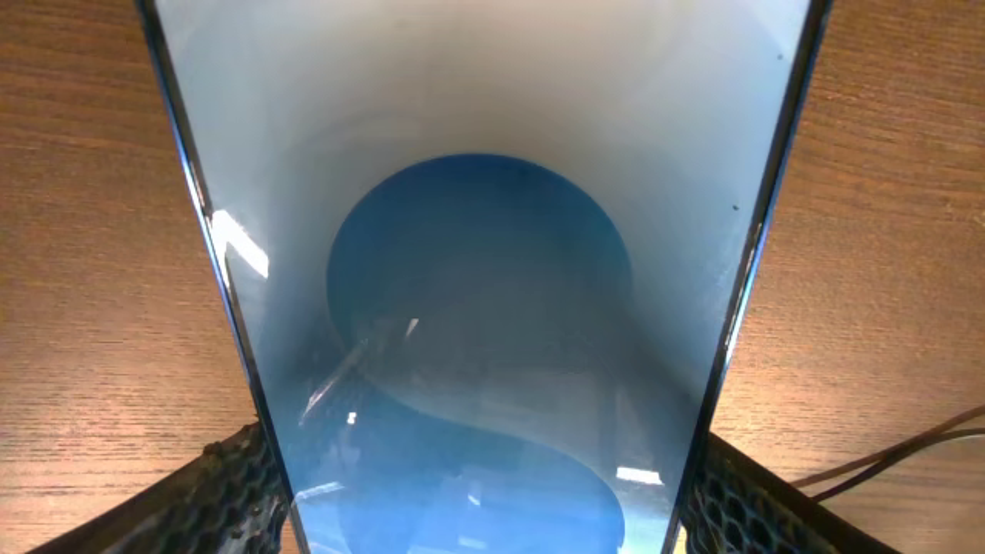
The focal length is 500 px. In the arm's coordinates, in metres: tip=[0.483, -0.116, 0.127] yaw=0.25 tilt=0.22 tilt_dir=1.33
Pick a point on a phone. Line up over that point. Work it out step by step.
Phone: at (479, 308)
Where the gripper would land: (488, 455)
Offset right in the image ~ -0.004 m
Offset up in the image ~ 0.034 m
Image right, in the arm's axes = (cos(yaw), sin(yaw)) = (cos(0.25), sin(0.25)) = (0.969, 0.247)
Image up, in the arm's axes = (-sin(yaw), cos(yaw)) = (-0.247, 0.969)
Move = offset right * image right + offset up * image up = -0.004 * (0.969, 0.247) + 0.034 * (-0.247, 0.969) = (-0.012, 0.032) m
Goal = tip + move = (0.483, -0.116) + (-0.012, 0.032) = (0.471, -0.084) m
Distance to move = sqrt((-0.012)**2 + 0.032**2) = 0.034 m
Already lined up (within 0.02 m)? 0.034 >= 0.02, so no
